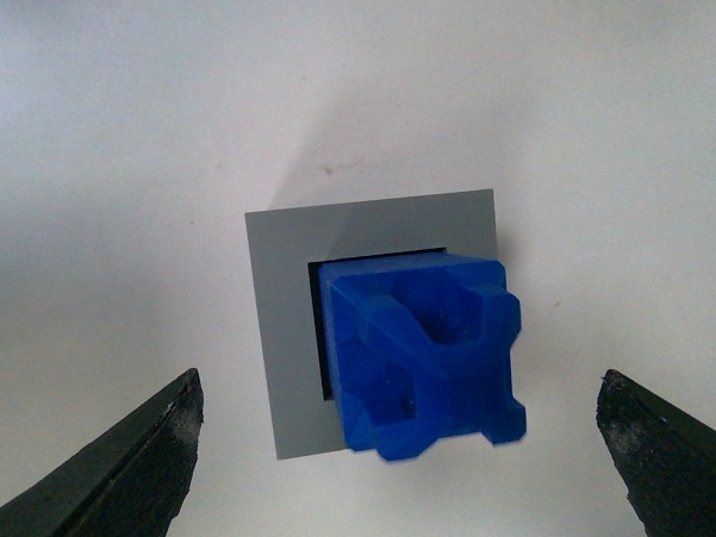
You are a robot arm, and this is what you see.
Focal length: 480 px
Q: farther from camera: the surface at [666, 476] than the surface at [273, 263]? Answer yes or no.
A: no
Q: Report the depth value at the surface at [425, 513]. Answer in m.
A: 0.268 meters
Q: Depth to the surface at [103, 287], please. Answer in m.
A: 0.234 meters
